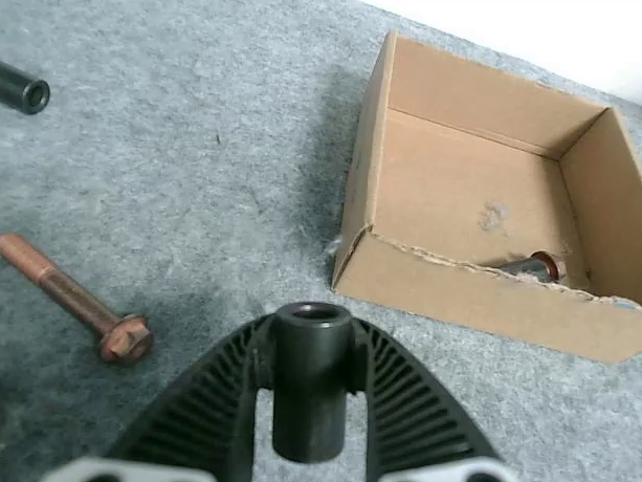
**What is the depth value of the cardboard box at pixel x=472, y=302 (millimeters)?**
204 millimeters

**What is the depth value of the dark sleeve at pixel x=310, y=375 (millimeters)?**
110 millimeters

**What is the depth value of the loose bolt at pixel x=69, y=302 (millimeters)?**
179 millimeters

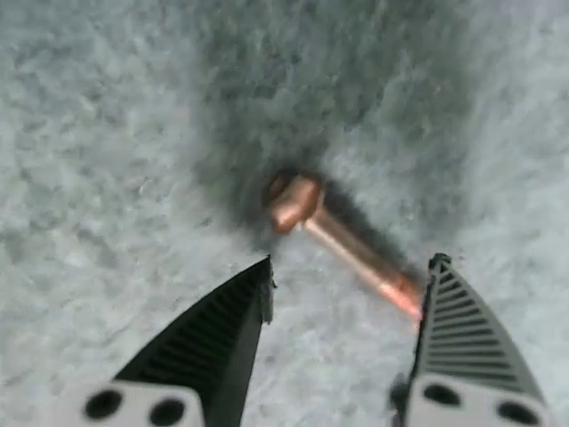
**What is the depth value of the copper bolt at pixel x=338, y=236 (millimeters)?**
123 millimeters

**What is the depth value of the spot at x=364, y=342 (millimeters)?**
142 millimeters

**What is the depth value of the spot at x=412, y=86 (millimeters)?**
114 millimeters

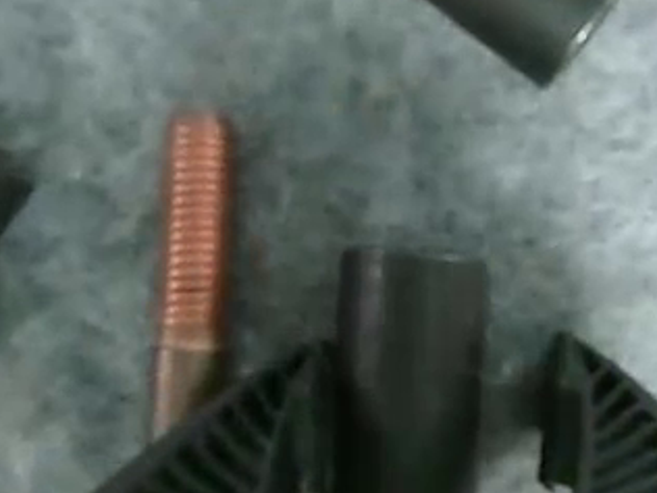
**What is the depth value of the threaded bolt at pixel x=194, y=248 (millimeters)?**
120 millimeters

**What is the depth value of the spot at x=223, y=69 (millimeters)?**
126 millimeters

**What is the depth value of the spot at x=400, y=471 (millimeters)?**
110 millimeters

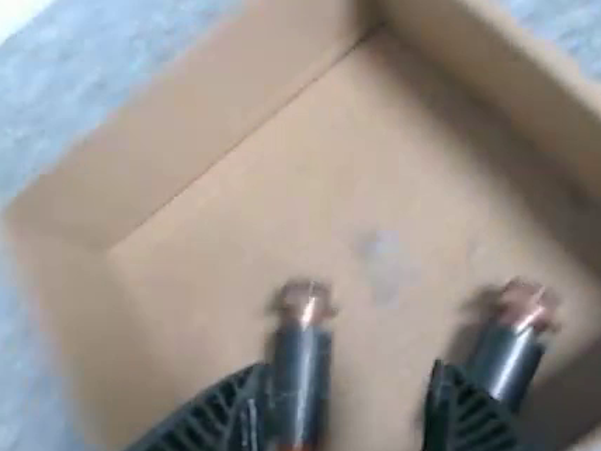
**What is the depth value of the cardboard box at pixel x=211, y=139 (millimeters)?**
231 millimeters

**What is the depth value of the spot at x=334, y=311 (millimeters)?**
203 millimeters

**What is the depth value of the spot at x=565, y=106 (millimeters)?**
157 millimeters

